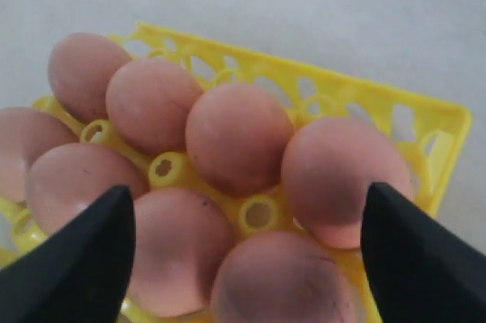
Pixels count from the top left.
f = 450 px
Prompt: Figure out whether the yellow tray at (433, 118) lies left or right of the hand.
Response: right

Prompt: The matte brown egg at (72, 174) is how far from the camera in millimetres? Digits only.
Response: 174

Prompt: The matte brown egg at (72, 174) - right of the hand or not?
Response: no

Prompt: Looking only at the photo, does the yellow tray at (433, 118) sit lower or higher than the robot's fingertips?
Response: higher

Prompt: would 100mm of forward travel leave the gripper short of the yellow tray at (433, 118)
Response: no

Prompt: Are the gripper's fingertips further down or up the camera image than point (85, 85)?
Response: down

